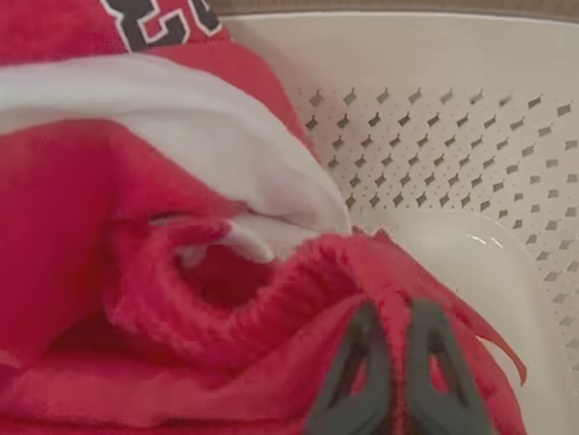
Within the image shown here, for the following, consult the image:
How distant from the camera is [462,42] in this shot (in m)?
0.203

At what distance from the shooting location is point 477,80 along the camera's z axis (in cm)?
21.8

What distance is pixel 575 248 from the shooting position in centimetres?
24.2

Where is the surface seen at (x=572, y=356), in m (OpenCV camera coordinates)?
(0.133, 0.065, 0.252)

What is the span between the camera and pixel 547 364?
27.0 cm

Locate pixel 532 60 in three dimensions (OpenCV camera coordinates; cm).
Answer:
(8.9, -5.7, 20.4)

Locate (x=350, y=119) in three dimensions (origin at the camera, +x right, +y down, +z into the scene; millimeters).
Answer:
(26, -39, 239)

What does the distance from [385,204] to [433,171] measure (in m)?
0.034

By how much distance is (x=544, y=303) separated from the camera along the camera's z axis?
269 mm

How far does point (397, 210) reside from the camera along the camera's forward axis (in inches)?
11.88

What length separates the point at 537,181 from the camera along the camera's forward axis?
250mm

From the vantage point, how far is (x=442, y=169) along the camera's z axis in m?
0.271

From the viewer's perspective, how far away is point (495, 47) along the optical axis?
0.665 feet
